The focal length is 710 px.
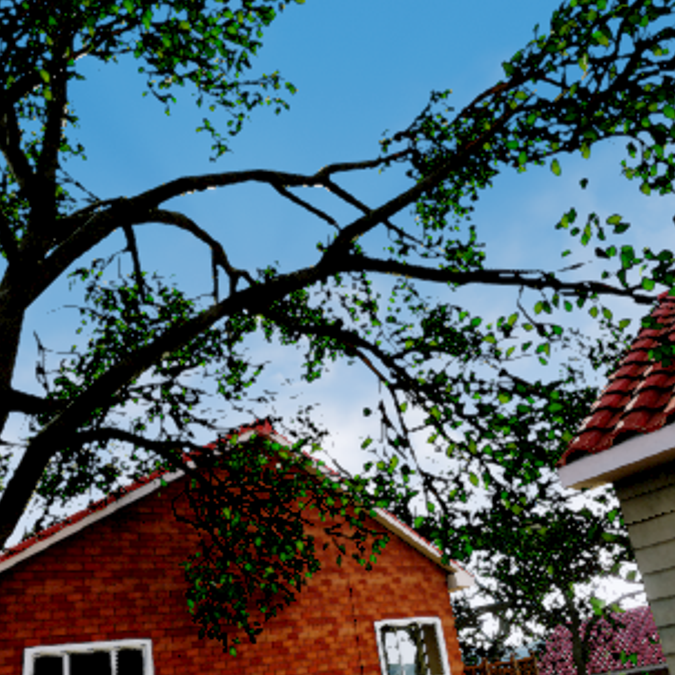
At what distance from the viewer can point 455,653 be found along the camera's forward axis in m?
15.5

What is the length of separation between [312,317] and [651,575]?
16.6 metres

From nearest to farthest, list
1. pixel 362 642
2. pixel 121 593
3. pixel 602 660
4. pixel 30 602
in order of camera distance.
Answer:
pixel 30 602
pixel 121 593
pixel 362 642
pixel 602 660

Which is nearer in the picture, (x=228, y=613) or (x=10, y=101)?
(x=10, y=101)

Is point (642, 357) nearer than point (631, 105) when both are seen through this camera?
No

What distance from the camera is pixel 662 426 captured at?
6.48 meters

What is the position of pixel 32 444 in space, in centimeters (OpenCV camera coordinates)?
(-358, 130, 840)

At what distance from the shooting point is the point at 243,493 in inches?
417

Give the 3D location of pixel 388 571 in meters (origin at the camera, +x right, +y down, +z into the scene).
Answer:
(1.14, 5.28, 15.45)

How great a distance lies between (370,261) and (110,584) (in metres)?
7.40

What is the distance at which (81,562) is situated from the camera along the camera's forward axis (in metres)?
11.4

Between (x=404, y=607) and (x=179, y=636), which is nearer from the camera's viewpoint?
(x=179, y=636)

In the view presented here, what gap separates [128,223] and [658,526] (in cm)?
906

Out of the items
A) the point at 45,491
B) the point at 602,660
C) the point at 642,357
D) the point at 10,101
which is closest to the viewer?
the point at 642,357

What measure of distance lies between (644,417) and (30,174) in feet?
32.2

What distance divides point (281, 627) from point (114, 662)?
10.8ft

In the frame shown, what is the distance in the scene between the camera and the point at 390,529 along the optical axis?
1593 centimetres

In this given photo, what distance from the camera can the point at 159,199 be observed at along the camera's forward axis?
38.1 feet

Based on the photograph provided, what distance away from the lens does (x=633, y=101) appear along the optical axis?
7.26 metres

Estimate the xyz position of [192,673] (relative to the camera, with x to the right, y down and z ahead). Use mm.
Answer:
(-2455, 5749, 11691)

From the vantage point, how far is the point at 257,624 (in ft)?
40.5

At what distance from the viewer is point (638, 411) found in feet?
22.7

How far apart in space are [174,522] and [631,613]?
39710 mm
